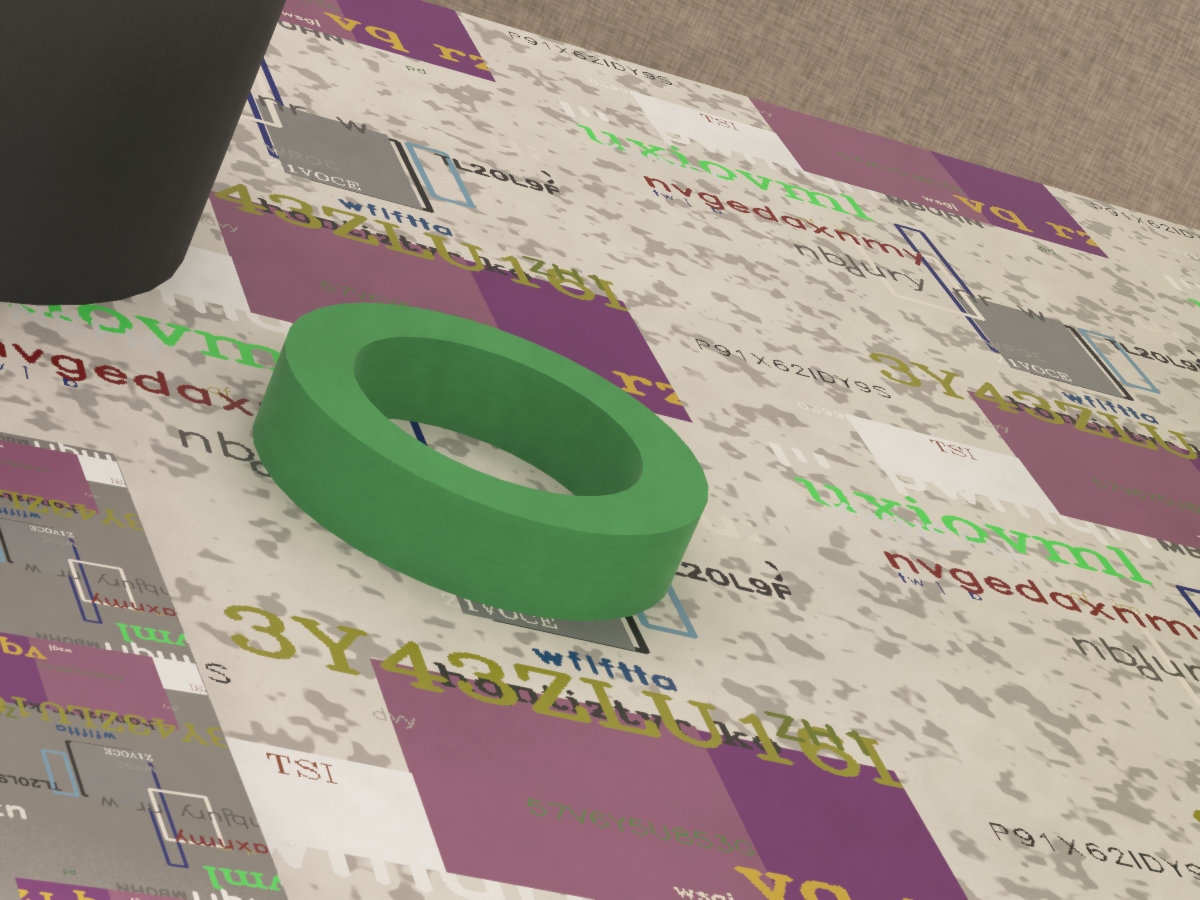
How far away does the spot at 1143,486 sit from the point where this was shot in cm?
99.7 centimeters
How far apart, point to point, are the spot at 59,792 and the spot at 722,576 in cm?
26.4 centimeters
Let me check the distance from the spot at 199,674 to the spot at 342,327. (in cm)
17.2 centimeters
Camera-to-spot at 199,674 range in cm?
64.6 centimeters
What's the camera depth reading for the spot at 59,792 in cm?
58.6 centimeters
Which is closer to the camera if you compare the spot at 452,381 and the spot at 166,696?
The spot at 166,696
How far back from the lens is the spot at 342,327 in cm?
80.0 centimeters
